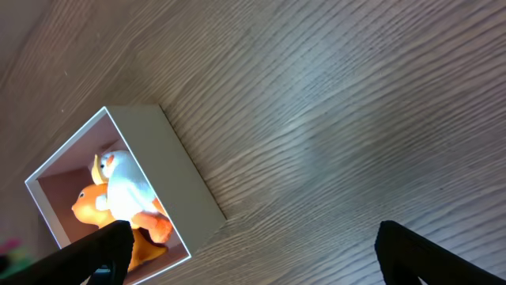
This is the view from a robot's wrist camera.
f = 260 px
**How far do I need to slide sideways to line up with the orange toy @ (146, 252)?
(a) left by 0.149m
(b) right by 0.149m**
a

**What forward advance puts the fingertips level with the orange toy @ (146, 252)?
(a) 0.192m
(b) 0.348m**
a

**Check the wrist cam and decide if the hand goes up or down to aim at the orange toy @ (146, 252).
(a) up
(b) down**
b

